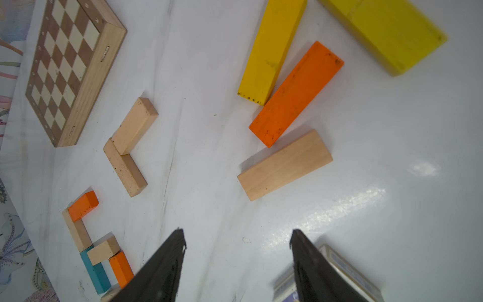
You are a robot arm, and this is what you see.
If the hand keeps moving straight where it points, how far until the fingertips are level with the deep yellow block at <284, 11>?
11.0 centimeters from the fingertips.

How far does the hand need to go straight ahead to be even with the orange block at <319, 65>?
8.8 centimeters in the pointing direction.

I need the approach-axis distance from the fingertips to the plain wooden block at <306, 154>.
Close to 7.1 centimeters.

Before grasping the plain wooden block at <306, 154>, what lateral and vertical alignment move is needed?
Just 6.2 centimeters to the right and 1.2 centimeters up.

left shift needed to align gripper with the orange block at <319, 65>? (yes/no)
no

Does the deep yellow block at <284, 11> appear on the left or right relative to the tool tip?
Right, I think.

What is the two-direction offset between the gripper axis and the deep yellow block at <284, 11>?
The alignment correction needed for the deep yellow block at <284, 11> in the tool frame is 3.9 centimeters to the right and 11.8 centimeters up.

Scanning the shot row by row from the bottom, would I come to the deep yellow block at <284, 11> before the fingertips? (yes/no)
No.

